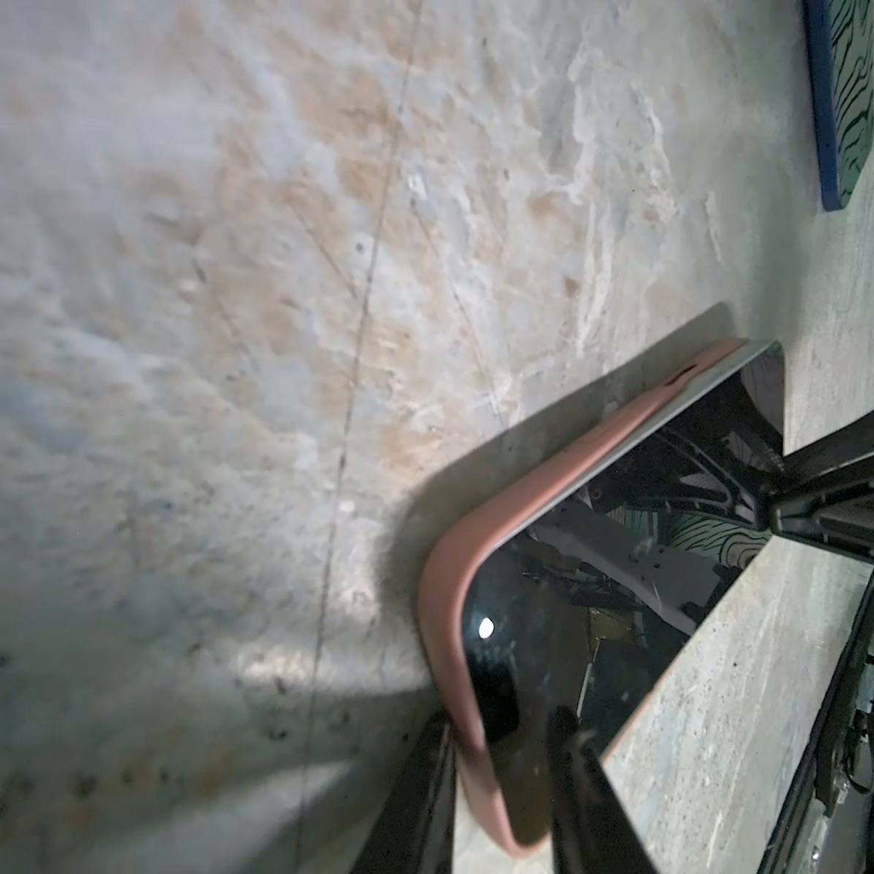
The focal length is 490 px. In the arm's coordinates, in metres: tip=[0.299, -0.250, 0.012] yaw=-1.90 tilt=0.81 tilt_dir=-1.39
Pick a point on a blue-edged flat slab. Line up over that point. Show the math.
Blue-edged flat slab: pixel (851, 92)
Where the gripper would land: (493, 734)
Offset right in the image: about 0.224 m
Offset up in the image: about 0.192 m
Image right, in the arm's axes = (cos(yaw), sin(yaw)) = (cos(-1.90), sin(-1.90)) = (-0.323, -0.946)
Image up, in the arm's axes = (-sin(yaw), cos(yaw)) = (0.946, -0.323)
Move = offset right * image right + offset up * image up = 0.224 * (-0.323, -0.946) + 0.192 * (0.946, -0.323) = (0.109, -0.274) m
Target = tip + move = (0.299, -0.250) + (0.109, -0.274) = (0.408, -0.524) m
Length of the move = sqrt(0.109^2 + (-0.274)^2) = 0.295 m
Lined up to begin with (within 0.02 m)? 0.295 >= 0.02, so no
